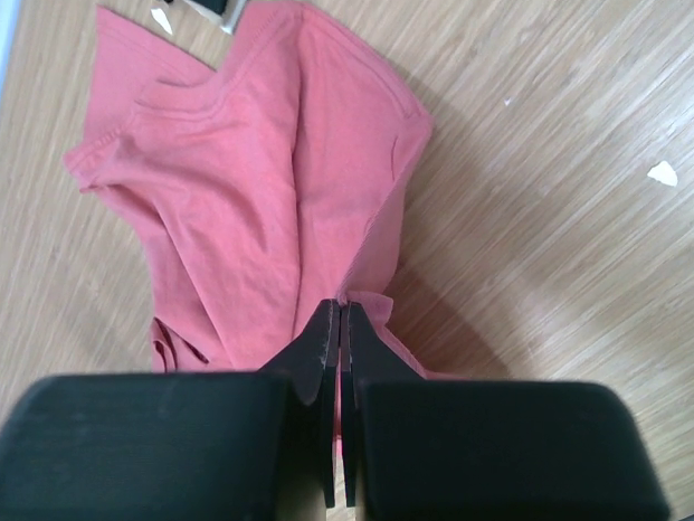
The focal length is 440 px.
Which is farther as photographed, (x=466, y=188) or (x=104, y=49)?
(x=104, y=49)

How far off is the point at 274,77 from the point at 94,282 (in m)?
0.334

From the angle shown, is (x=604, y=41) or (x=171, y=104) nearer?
(x=604, y=41)

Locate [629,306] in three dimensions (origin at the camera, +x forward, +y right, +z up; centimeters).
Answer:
(24.1, 15.8, -2.6)

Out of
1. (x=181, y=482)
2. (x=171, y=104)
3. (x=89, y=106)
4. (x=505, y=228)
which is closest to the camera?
(x=181, y=482)

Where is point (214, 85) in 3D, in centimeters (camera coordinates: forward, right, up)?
(34.3, -10.5, 13.8)

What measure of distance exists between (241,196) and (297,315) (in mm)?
100

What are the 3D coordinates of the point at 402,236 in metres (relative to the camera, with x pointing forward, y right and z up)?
(0.298, 0.038, 0.016)

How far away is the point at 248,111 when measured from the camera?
314mm

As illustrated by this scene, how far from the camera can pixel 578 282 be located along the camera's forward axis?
0.252m

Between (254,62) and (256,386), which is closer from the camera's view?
(256,386)

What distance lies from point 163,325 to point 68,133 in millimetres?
237

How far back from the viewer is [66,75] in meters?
0.438

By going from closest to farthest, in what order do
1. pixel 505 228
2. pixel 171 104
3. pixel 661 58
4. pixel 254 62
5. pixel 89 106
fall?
pixel 661 58
pixel 505 228
pixel 254 62
pixel 171 104
pixel 89 106

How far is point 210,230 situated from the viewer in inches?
13.65

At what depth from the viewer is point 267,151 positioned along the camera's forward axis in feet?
1.025

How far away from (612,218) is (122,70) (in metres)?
0.413

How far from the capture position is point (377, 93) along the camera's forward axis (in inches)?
11.06

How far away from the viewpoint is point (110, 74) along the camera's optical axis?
40.5cm

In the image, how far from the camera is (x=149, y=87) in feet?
1.255

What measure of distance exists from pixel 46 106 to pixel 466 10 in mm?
447

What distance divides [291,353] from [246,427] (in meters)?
0.064

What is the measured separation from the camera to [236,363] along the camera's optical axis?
1.159ft
